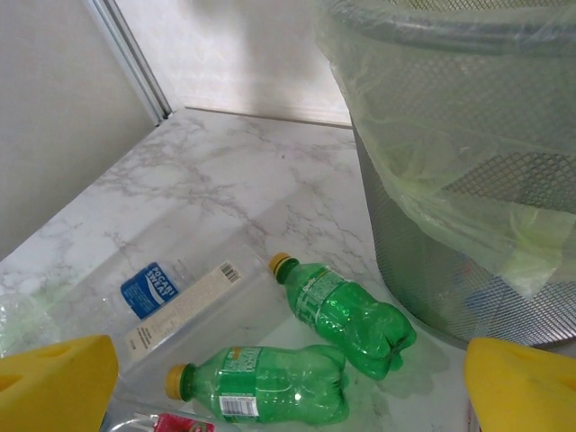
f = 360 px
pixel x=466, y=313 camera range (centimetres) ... 26.4
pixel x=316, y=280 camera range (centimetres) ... 32.8
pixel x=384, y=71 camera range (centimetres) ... 14.6
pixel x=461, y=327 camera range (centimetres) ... 28.5
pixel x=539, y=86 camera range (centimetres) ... 11.1
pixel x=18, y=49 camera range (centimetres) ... 58.0
